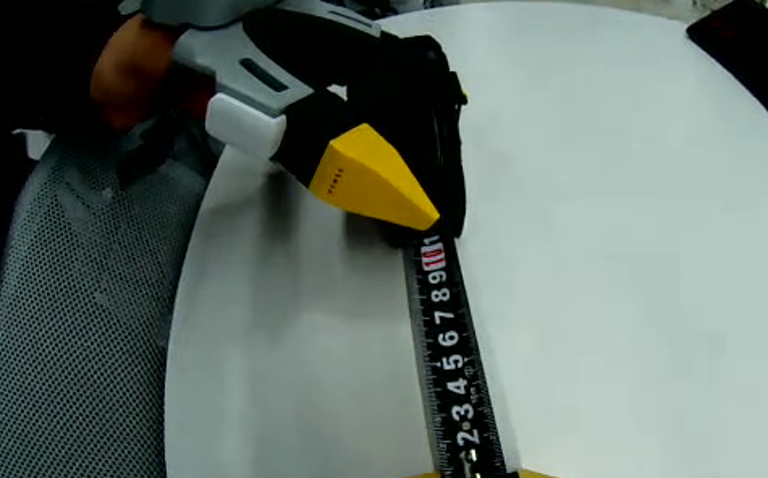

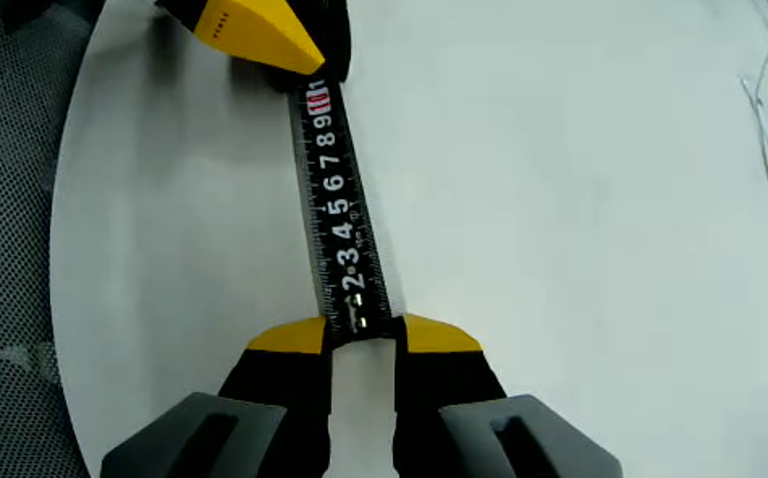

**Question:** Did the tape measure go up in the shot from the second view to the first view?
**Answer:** no

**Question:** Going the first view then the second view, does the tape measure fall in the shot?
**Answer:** no

